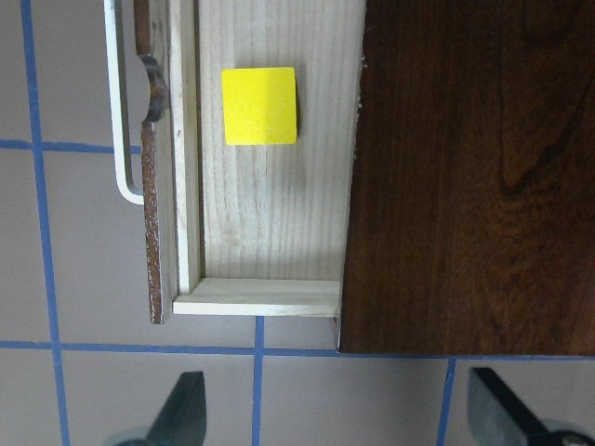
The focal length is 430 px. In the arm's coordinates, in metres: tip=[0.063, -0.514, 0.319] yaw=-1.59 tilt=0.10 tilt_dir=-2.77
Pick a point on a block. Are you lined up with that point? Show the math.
Block: pixel (258, 95)
Spot straight below the gripper: (306, 243)
Error right in the image ≈ -0.032 m
Error up in the image ≈ 0.116 m
Image right, in the arm's axes = (cos(yaw), sin(yaw)) = (cos(-1.59), sin(-1.59)) = (-0.019, -1.000)
Image up, in the arm's axes = (-sin(yaw), cos(yaw)) = (1.000, -0.019)
Move = error right × image right + error up × image up = -0.032 × (-0.019, -1.000) + 0.116 × (1.000, -0.019) = (0.117, 0.030) m
Goal = tip + move = (0.063, -0.514) + (0.117, 0.030) = (0.180, -0.484) m
Length of the move = √(0.117² + 0.030²) = 0.121 m
Lined up (within 0.02 m)? 0.121 ≥ 0.02, so no
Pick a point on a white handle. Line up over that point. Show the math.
White handle: pixel (131, 192)
Spot straight below the gripper: (306, 243)
Error right in the image ≈ -0.131 m
Error up in the image ≈ 0.050 m
Image right, in the arm's axes = (cos(yaw), sin(yaw)) = (cos(-1.59), sin(-1.59)) = (-0.019, -1.000)
Image up, in the arm's axes = (-sin(yaw), cos(yaw)) = (1.000, -0.019)
Move = error right × image right + error up × image up = -0.131 × (-0.019, -1.000) + 0.050 × (1.000, -0.019) = (0.052, 0.130) m
Goal = tip + move = (0.063, -0.514) + (0.052, 0.130) = (0.115, -0.384) m
Length of the move = √(0.052² + 0.130²) = 0.140 m
Lined up before the move (within 0.02 m)? 0.140 ≥ 0.02, so no
